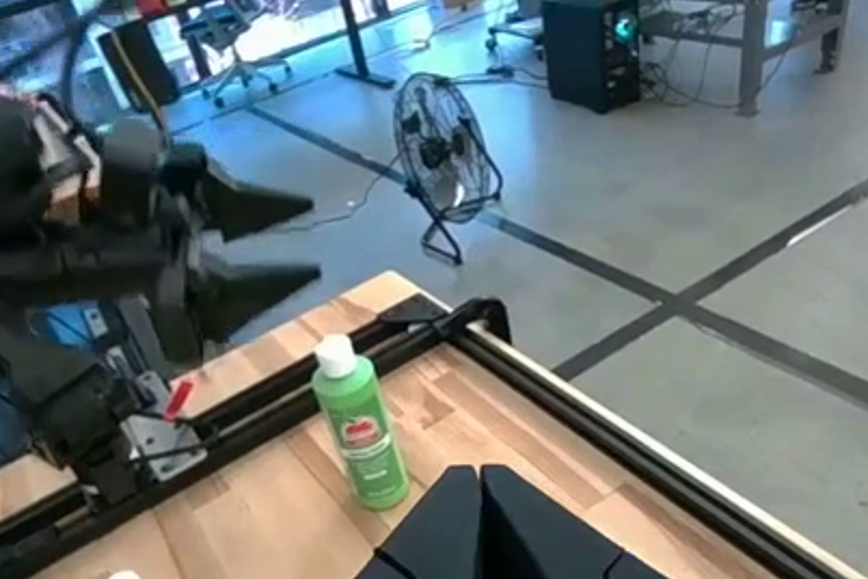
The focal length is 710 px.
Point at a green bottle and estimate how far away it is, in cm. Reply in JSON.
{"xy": [344, 379], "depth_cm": 54.3}
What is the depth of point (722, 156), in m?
2.85
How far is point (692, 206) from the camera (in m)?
2.61
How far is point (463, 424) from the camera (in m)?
0.68
